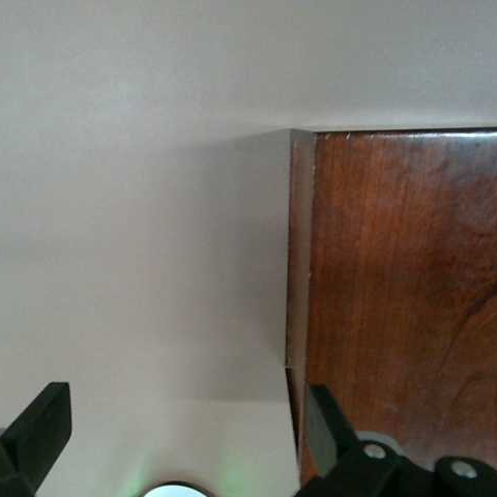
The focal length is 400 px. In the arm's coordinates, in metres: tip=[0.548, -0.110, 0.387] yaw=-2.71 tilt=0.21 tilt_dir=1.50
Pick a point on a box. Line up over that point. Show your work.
Box: pixel (417, 300)
Going straight down, the gripper lands at: (235, 219)
Offset right in the image ≈ 0.161 m
Offset up in the image ≈ -0.027 m
Image right, in the arm's axes = (cos(yaw), sin(yaw)) = (cos(-2.71), sin(-2.71)) = (-0.908, -0.418)
Image up, in the arm's axes = (-sin(yaw), cos(yaw)) = (0.418, -0.908)
Move = offset right * image right + offset up * image up = 0.161 * (-0.908, -0.418) + (-0.027) * (0.418, -0.908) = (-0.157, -0.043) m
New position = tip + move = (0.548, -0.110) + (-0.157, -0.043) = (0.391, -0.153) m
Distance to move = sqrt((-0.157)^2 + (-0.043)^2) = 0.163 m
Lined up already (within 0.02 m)? 0.163 >= 0.02, so no
